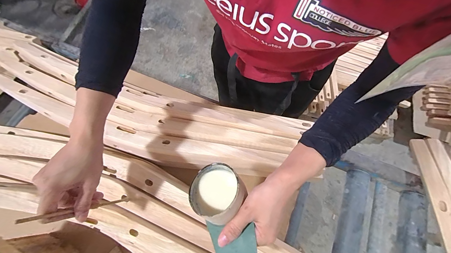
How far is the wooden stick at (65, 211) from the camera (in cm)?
31.6
